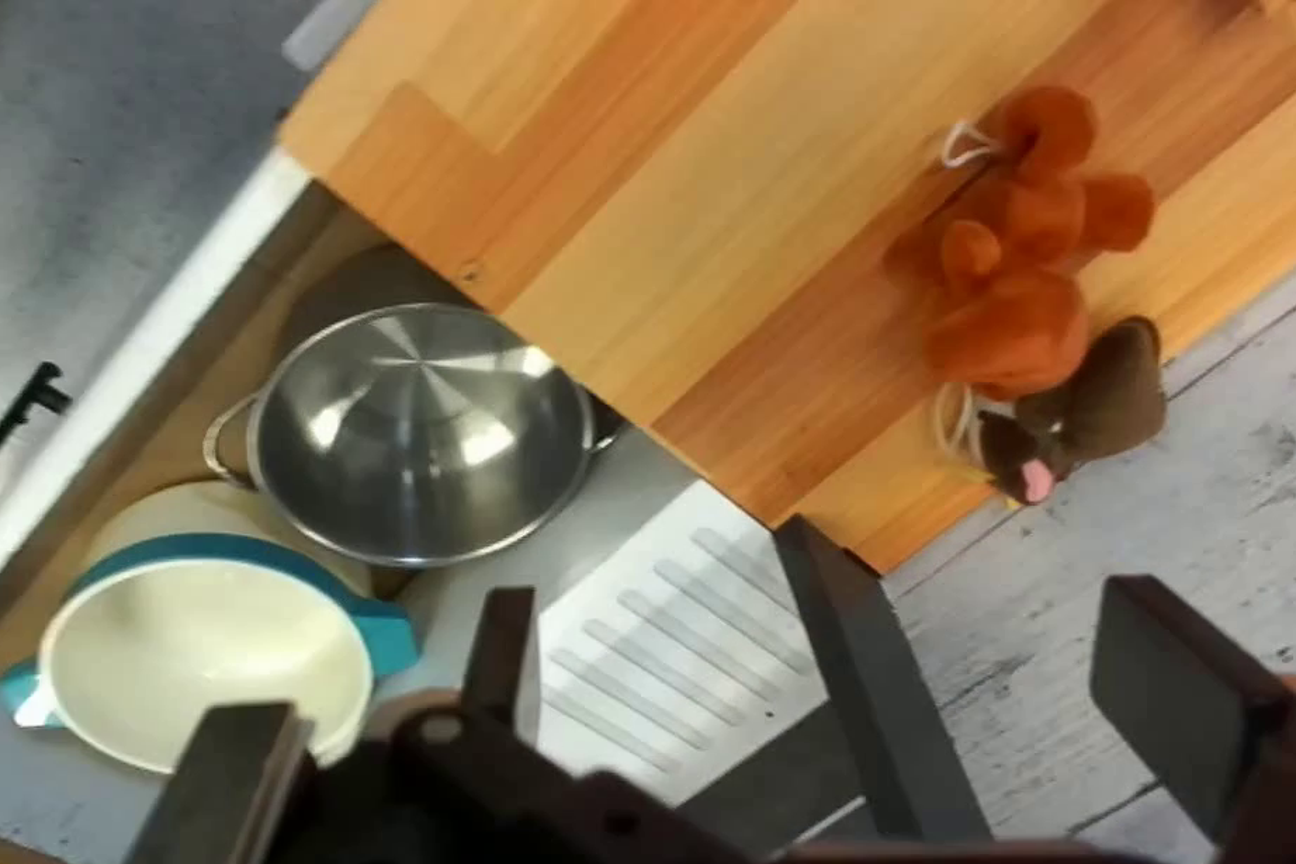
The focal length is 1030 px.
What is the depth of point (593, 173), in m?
0.28
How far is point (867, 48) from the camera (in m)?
0.27
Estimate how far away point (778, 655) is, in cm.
39.5
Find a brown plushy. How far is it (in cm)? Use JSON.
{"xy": [1036, 215], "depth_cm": 26.9}
